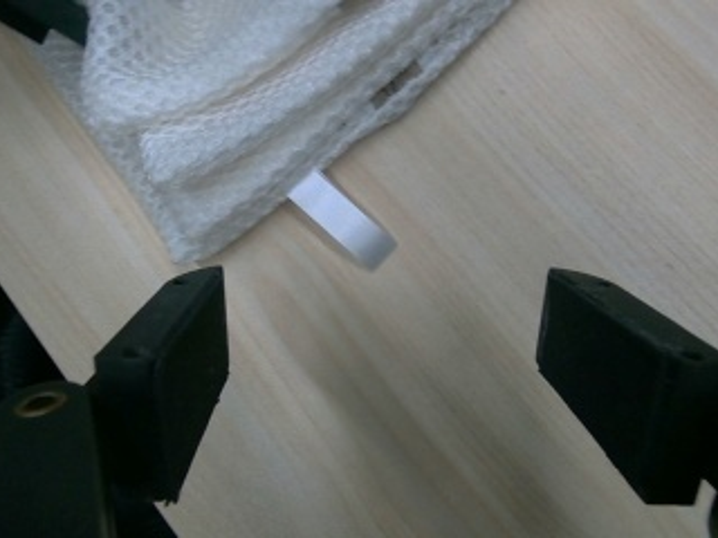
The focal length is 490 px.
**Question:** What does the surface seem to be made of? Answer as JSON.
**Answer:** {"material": "wood"}

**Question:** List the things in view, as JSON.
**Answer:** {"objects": ["white mesh fabric", "small tag", "wood-grain surface", "black gripper fingers"]}

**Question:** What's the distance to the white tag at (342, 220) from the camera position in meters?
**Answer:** about 0.130 m

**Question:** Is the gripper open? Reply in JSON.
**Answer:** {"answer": "yes"}

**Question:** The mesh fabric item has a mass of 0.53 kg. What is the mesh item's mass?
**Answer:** 0.53 kg

